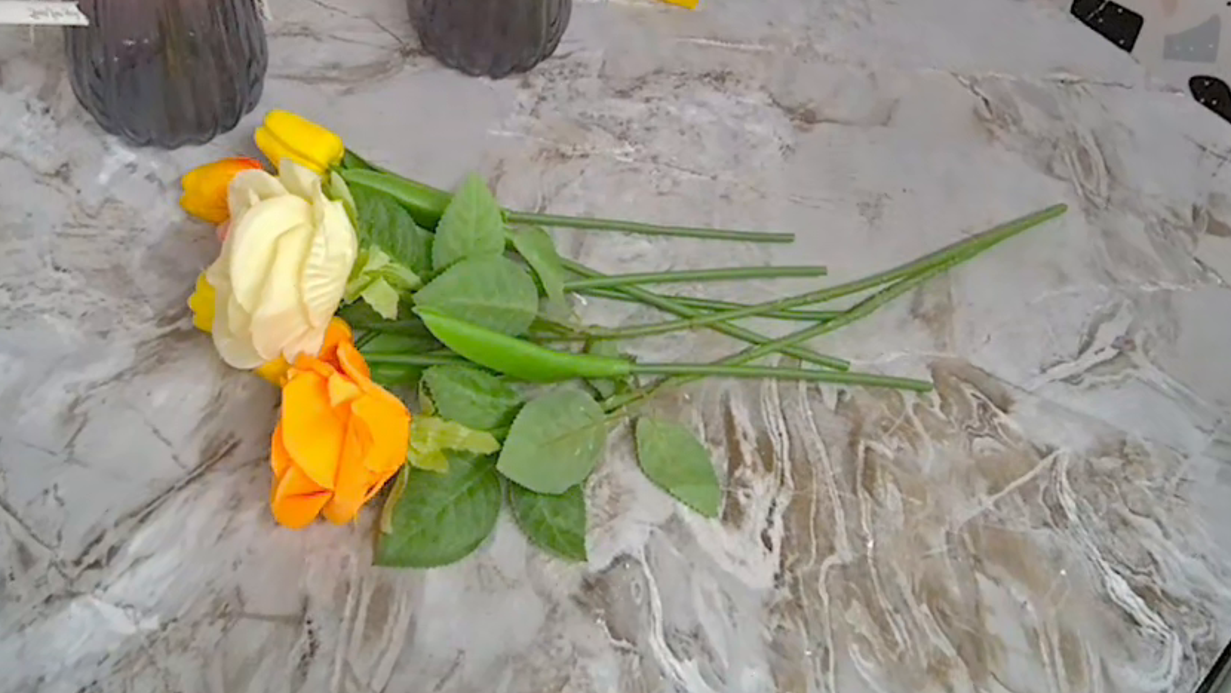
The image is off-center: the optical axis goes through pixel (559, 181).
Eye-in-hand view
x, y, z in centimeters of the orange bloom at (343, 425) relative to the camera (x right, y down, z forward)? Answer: (-8.2, 7.3, 40.0)
